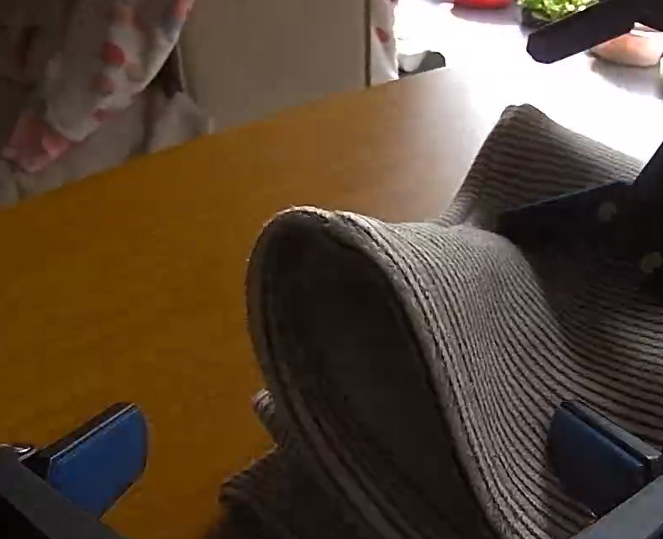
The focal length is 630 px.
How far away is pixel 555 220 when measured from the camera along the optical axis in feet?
0.664

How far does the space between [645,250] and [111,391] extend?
205mm

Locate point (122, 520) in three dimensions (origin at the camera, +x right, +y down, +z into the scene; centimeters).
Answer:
(-7.2, 8.7, 19.7)

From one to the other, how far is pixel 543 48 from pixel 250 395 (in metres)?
0.201

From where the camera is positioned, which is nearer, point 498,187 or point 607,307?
point 607,307

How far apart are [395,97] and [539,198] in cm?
26.3

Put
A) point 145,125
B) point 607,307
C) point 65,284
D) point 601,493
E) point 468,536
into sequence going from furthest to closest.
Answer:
1. point 145,125
2. point 65,284
3. point 607,307
4. point 468,536
5. point 601,493

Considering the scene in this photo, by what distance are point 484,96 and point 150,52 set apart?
1.038 ft

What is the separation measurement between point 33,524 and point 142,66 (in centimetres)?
56.7

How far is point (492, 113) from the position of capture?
0.431 m

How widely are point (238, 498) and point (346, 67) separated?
632mm

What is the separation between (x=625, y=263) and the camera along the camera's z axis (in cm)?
17.9

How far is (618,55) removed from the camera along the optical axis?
6.278 ft

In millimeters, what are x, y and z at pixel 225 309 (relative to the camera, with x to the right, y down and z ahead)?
(-47, 18, 280)

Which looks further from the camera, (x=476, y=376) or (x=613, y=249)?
(x=613, y=249)

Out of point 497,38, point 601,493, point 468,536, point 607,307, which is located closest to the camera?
point 601,493

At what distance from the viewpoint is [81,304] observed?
0.286 meters

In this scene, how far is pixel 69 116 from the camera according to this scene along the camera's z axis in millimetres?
572

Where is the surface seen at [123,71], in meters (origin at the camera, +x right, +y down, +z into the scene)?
(-0.201, -0.188, 0.561)

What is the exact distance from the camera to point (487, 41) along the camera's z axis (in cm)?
211.7

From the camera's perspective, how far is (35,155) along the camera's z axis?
0.581 m

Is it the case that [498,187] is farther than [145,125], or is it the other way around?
[145,125]

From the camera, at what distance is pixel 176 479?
211mm
